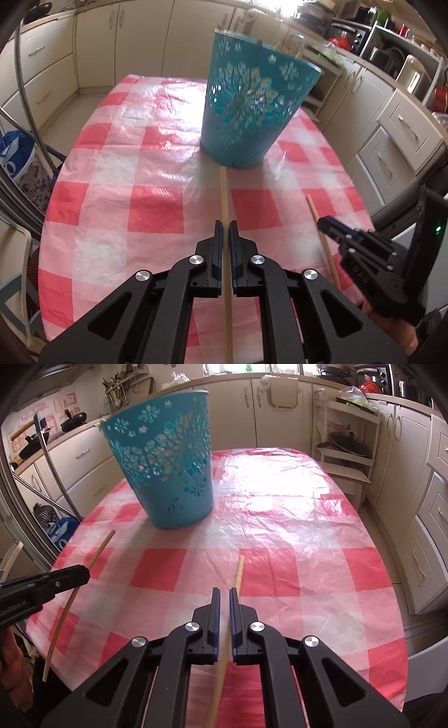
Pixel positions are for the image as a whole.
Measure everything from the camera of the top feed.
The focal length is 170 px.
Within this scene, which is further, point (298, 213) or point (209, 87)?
point (298, 213)

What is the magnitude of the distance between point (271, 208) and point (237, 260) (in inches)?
5.52

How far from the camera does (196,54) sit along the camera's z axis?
2.906 feet

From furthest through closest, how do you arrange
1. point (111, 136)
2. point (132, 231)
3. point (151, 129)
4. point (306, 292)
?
point (151, 129), point (111, 136), point (132, 231), point (306, 292)

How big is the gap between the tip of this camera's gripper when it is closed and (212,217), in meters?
0.050

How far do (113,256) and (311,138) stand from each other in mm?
414

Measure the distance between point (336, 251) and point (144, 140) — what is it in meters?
0.308

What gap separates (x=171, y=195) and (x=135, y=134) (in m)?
0.116

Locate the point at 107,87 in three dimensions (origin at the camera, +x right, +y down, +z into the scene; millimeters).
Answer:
(-884, -723, 954)

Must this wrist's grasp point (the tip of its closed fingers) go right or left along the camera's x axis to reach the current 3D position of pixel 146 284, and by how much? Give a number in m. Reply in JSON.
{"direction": "left", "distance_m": 0.031}

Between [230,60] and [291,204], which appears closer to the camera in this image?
[230,60]

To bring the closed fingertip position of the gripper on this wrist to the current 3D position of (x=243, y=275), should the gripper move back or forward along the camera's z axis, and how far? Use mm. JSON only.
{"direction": "back", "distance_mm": 62}

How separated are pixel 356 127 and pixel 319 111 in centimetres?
36.5

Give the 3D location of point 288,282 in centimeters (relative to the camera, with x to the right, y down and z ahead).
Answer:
(2.9, 4.5, 6.4)

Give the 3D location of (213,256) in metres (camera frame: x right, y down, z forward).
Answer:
(-0.005, 0.038, 0.081)

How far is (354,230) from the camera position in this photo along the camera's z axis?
15.0 centimetres

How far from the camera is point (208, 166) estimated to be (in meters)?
0.221

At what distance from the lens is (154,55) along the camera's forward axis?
842 millimetres

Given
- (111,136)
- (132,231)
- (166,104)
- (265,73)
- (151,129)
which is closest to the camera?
(265,73)

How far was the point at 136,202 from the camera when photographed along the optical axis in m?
0.164

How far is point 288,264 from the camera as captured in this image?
0.537 ft

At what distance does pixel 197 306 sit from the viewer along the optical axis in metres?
0.118

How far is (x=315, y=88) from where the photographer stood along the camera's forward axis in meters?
0.948

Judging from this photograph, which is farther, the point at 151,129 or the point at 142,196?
the point at 151,129

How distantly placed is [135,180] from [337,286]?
277 millimetres

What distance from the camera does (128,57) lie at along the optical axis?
813 mm

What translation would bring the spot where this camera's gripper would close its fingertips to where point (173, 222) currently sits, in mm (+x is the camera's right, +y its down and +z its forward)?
(-49, 6, 33)
